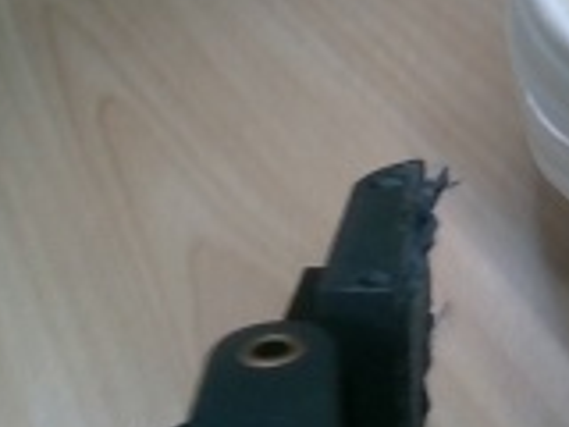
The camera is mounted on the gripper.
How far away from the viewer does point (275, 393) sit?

Roughly 0.067 m.

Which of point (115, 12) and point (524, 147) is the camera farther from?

Point (115, 12) is further.

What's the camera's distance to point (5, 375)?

About 0.184 m.

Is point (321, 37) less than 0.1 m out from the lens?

no

